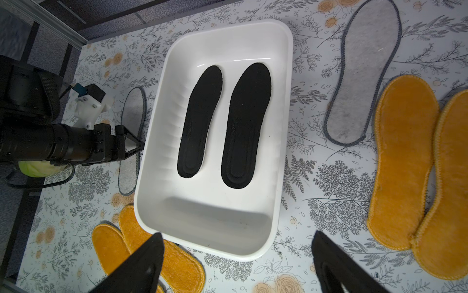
1. If y coordinates were measured upward from the bottom edge of the photo, which of the adjacent orange insole at pixel [407, 114] or the grey felt insole at pixel [373, 32] would have the larger y?
(A) the adjacent orange insole (B) the grey felt insole
B
2. If you subtract the horizontal image position of the adjacent orange insole at pixel [407, 114] from that of the black insole at pixel [252, 89], measured from the left edge, is the result positive?
(A) yes (B) no
B
3. If the hand sits mid-frame, which side of it, left or right, has more room to spare because of the grey felt insole at pixel [373, 32]?
(A) right (B) left
B
4. If this photo were turned upside down, would the adjacent orange insole at pixel [407, 114] show up to the right or left of the black insole at pixel [252, 89]?
(A) left (B) right
A
